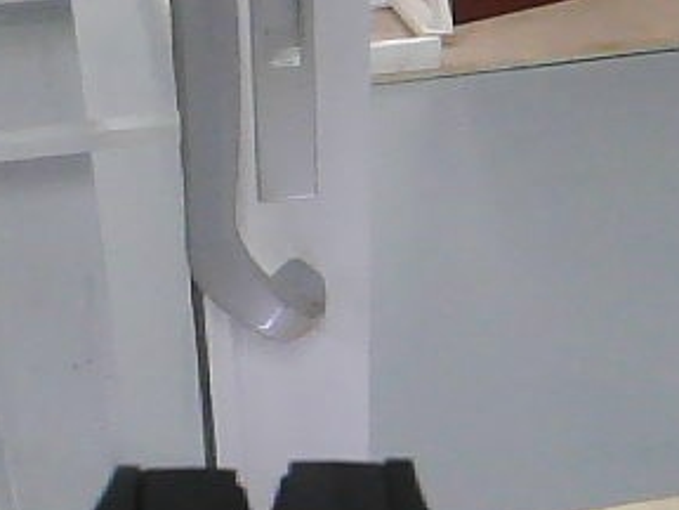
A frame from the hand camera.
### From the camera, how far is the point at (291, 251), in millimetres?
502 millimetres

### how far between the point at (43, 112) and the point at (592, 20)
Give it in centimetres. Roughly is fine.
270 centimetres

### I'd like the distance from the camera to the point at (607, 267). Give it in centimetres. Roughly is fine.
196 centimetres

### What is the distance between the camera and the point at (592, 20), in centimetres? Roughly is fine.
301 centimetres

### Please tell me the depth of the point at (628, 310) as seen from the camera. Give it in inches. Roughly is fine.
73 inches

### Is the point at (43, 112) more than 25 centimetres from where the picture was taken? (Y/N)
Y

